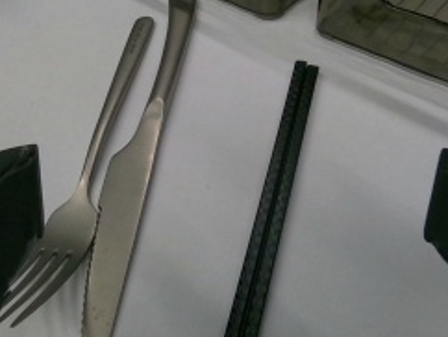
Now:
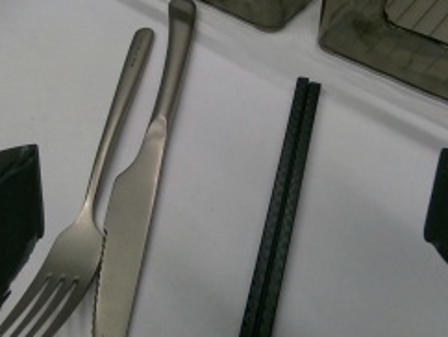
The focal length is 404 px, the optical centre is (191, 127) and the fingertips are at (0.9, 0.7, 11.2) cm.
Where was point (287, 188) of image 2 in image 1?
[283, 167]
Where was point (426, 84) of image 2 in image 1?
[426, 66]
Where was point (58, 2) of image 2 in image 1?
out of view
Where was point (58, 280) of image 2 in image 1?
[51, 254]
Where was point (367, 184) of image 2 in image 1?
[364, 162]
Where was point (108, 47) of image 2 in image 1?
[108, 35]
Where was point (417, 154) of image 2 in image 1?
[415, 134]
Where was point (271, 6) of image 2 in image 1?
out of view
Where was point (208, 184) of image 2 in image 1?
[203, 163]
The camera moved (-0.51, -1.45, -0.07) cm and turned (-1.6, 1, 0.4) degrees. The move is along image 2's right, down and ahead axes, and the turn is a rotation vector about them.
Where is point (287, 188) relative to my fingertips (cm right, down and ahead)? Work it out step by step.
Match in image 1: (283, 167)
Lens distortion: small
Corrected for the turn = (283, 167) rotated by (1.6, -1, -0.4) degrees = (276, 155)
Parallax in y = 155 - 188 = -33 px
Pixels from centre = 155 - 127 = 28 px
Depth = (focal length * move down - pixels from centre * move ahead) / parallax = (404 * (-1.45) - 28 * (-0.07)) / (-33) = (-585.8 - (-1.96)) / (-33) = -583.84 / (-33) = 17.7 cm
Right of the camera = (x - centre x) * depth / focal length = (287 - 191) * 17.7 / 404 = 4.2 cm
Down from the camera = (y - centre y) * depth / focal length = (188 - 127) * 17.7 / 404 = 2.7 cm
Offset = (right, down, depth) - fingertips = (4.2, 2.7, 17.7) - (0.9, 0.7, 11.2) = (3.3, 2.0, 6.5) cm
Would the fingertips close on that exact spot? no
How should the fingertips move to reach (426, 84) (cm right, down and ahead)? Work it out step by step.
Match in image 1: (426, 66)
Lens distortion: small
Corrected for the turn = (426, 66) rotated by (1.6, -1, -0.4) degrees = (417, 53)
Parallax in y = 53 - 84 = -31 px
Pixels from centre = 53 - 127 = -74 px
Depth = (focal length * move down - pixels from centre * move ahead) / parallax = (404 * (-1.45) - (-74) * (-0.07)) / (-31) = (-585.8 - 5.18) / (-31) = -590.98 / (-31) = 19.1 cm
Right of the camera = (x - centre x) * depth / focal length = (426 - 191) * 19.1 / 404 = 11.1 cm
Down from the camera = (y - centre y) * depth / focal length = (84 - 127) * 19.1 / 404 = -2.0 cm
Offset = (right, down, depth) - fingertips = (11.1, -2.0, 19.1) - (0.9, 0.7, 11.2) = (10.2, -2.7, 7.9) cm
Would the fingertips close on that exact spot? no
